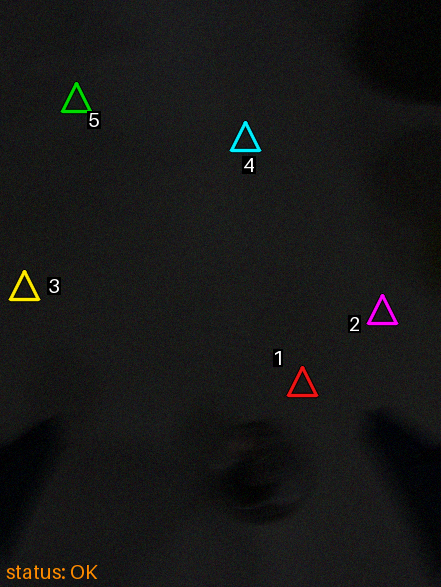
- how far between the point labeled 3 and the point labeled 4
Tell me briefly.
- roughly 258 millimetres
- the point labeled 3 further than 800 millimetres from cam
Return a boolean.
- false
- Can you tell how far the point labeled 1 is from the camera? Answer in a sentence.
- The depth is 339 millimetres.
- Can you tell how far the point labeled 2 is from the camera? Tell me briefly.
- Around 373 millimetres.
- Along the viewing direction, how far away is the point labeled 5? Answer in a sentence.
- It's roughly 423 millimetres from the lens.
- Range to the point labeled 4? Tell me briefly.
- Maybe 429 millimetres.
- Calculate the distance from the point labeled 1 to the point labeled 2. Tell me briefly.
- Estimated: 102 millimetres.
